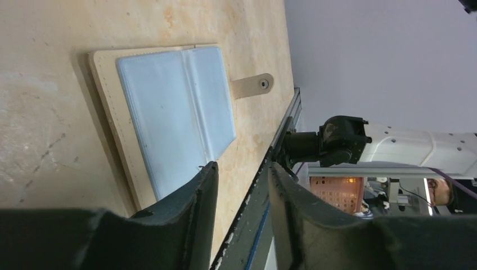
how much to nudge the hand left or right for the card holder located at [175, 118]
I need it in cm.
Something like 4.7 centimeters left.

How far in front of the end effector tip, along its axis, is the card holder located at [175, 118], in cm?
3.7 centimeters or so.

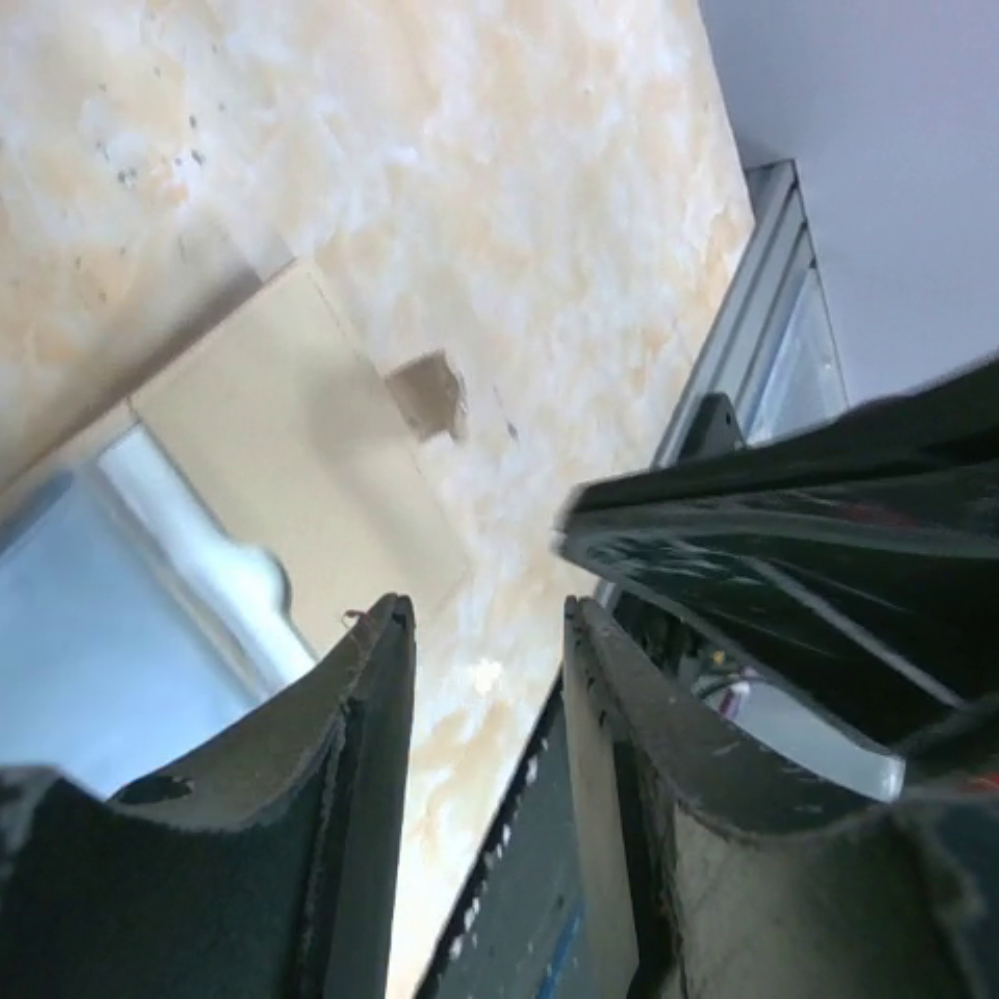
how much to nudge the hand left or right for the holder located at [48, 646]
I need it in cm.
Something like 8.6 centimeters left.

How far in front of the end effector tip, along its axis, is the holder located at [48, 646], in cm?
0.9 centimeters or so.

